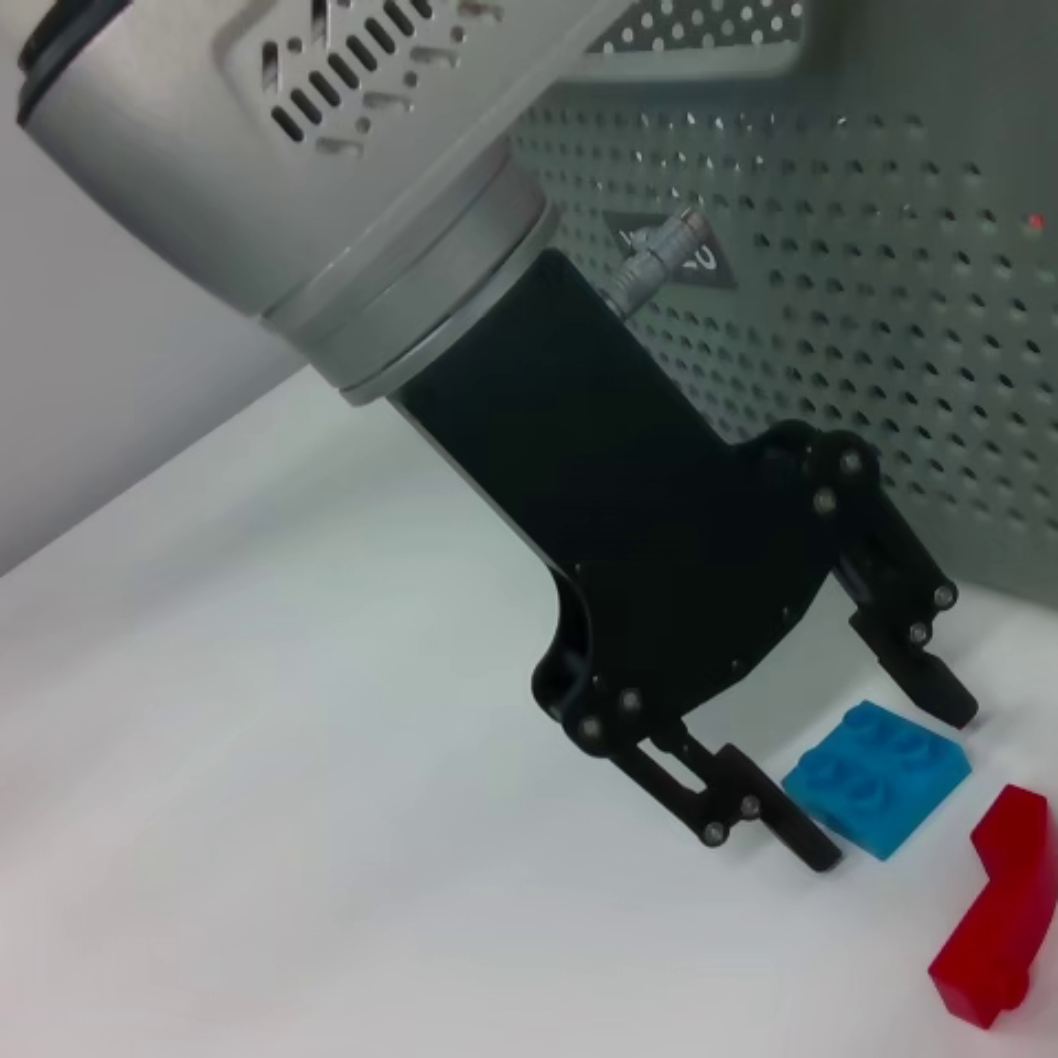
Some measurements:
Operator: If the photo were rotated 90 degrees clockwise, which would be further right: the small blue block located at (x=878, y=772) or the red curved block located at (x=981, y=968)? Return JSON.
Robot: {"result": "the small blue block"}
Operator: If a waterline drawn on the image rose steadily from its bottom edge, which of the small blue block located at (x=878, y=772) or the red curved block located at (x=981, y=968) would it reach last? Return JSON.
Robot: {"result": "the small blue block"}
